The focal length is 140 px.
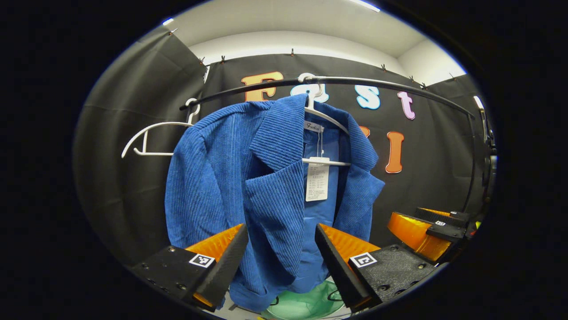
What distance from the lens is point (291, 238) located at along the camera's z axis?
0.164 meters

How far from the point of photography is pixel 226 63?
2.576ft

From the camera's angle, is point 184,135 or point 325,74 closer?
point 184,135

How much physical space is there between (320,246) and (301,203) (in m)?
0.068

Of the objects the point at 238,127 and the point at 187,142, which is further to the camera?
the point at 238,127

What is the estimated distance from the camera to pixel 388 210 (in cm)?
69.2

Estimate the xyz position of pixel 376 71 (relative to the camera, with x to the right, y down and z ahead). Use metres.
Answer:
(0.711, -0.783, 0.695)

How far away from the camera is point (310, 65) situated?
0.738 metres

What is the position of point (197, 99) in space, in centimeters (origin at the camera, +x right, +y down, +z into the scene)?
(-24.2, -19.7, 31.0)

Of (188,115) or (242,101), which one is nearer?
(188,115)

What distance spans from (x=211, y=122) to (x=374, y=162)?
10.97 inches

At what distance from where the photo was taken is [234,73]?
780 mm

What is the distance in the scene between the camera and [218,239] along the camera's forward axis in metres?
0.099

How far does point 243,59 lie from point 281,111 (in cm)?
104.9

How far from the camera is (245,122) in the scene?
0.176 m

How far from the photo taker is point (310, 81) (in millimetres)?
223

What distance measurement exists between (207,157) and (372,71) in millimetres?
1216

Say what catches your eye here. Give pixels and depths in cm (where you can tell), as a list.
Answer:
- white hanger (326, 117)
- dark curved rail (355, 82): 20.0 cm
- white tag (317, 178): 25.1 cm
- jacket (266, 186): 15.9 cm
